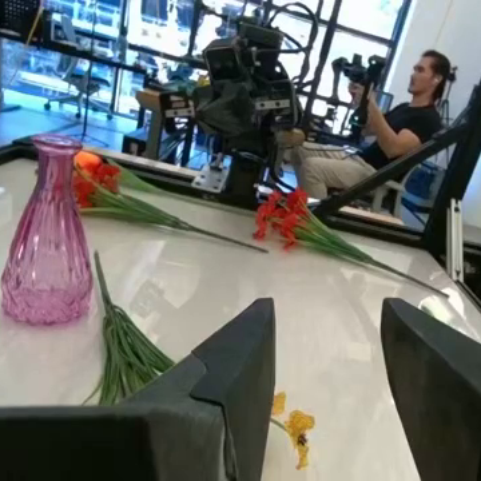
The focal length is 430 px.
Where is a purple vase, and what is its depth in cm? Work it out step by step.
Location: (48, 269)
Opposite edges: (46, 135), (46, 324)
Apparent size = 324 - 135 = 189 px
Physical size: about 14.5 cm
Depth = focal length * physical size / apparent size = 430 * 14.5 / 189 = 33.0 cm
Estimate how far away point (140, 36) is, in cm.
391.9
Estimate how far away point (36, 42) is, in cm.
383.6
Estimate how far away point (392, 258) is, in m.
0.715
